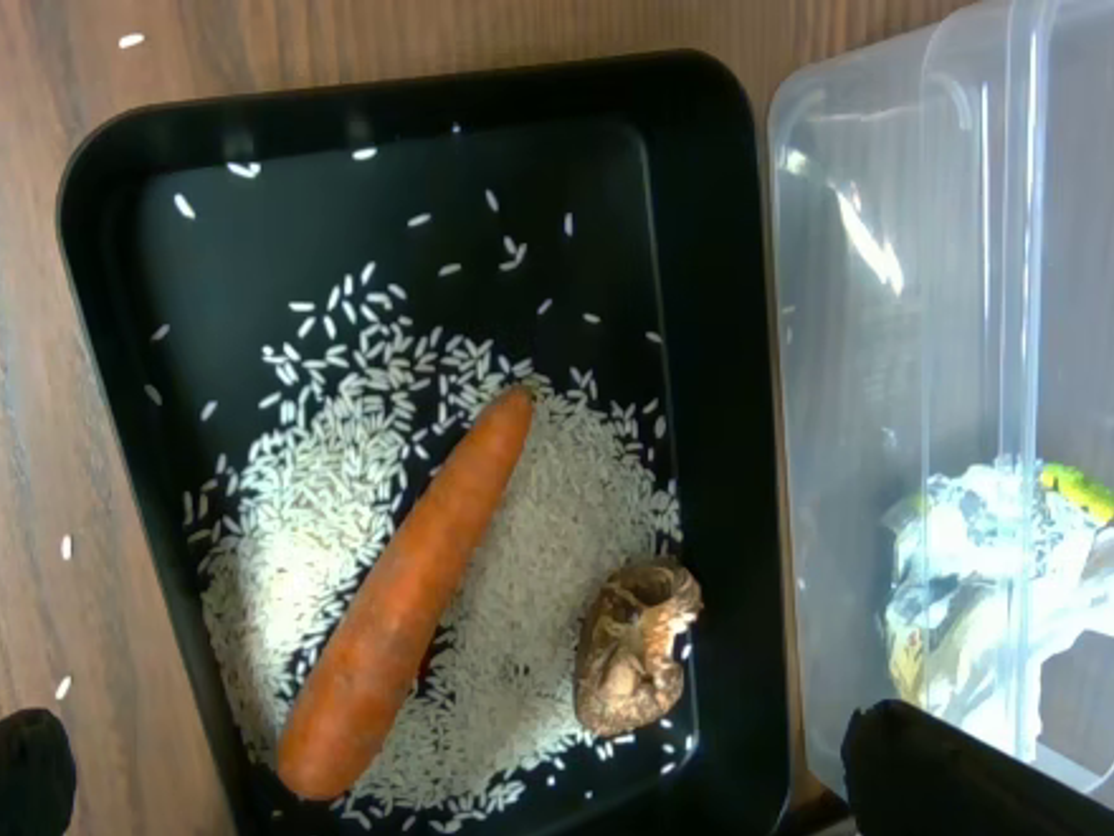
**Question:** The black tray at (x=611, y=140) stays where it is. Does the carrot at (x=358, y=687) need to be moved left or right to reach it?
**Answer:** right

**Question:** The black tray at (x=611, y=140) remains still. In the picture, must the carrot at (x=358, y=687) travel down or up to get to it?
**Answer:** up

**Question:** Is the gripper opening of 40 millimeters wide enough to fit around the carrot at (x=358, y=687)?
**Answer:** yes

